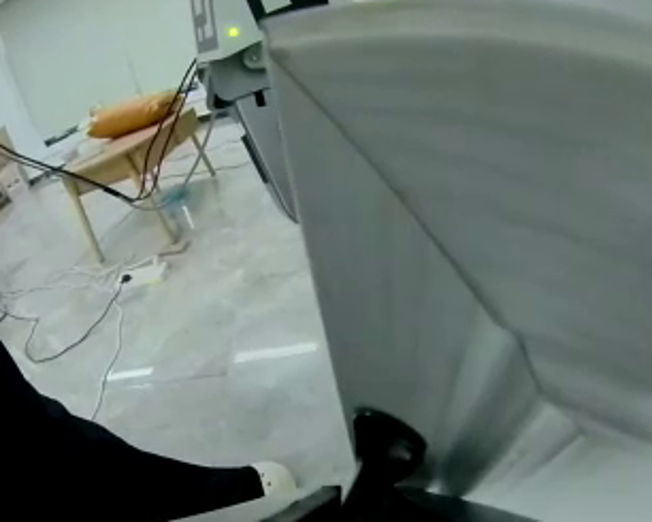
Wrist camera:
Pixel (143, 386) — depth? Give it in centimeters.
approx. 83.5 centimeters
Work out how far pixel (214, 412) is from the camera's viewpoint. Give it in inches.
approx. 29.1 inches
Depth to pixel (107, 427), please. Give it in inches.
approx. 29.1 inches
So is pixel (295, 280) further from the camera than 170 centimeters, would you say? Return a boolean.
false
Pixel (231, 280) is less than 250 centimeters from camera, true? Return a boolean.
true
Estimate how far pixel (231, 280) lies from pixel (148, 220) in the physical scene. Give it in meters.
approx. 0.946 meters
